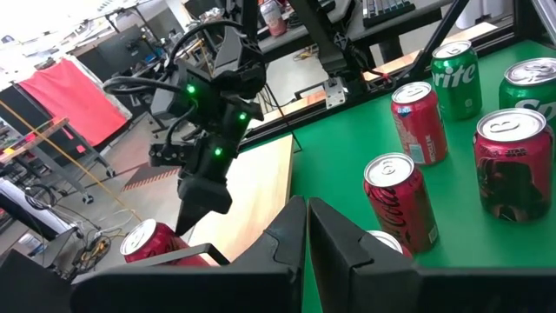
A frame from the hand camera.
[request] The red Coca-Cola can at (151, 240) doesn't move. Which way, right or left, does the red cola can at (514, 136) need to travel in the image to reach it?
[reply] Left.
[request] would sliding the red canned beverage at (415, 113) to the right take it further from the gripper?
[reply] Yep.
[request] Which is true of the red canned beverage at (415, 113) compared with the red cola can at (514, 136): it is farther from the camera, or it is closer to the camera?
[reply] Farther.
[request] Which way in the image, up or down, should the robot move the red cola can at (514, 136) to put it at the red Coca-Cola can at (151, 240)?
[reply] Down.
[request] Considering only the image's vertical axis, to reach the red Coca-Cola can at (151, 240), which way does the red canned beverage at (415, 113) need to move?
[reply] Down.
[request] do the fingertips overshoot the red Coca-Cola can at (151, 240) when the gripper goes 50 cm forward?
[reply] Yep.
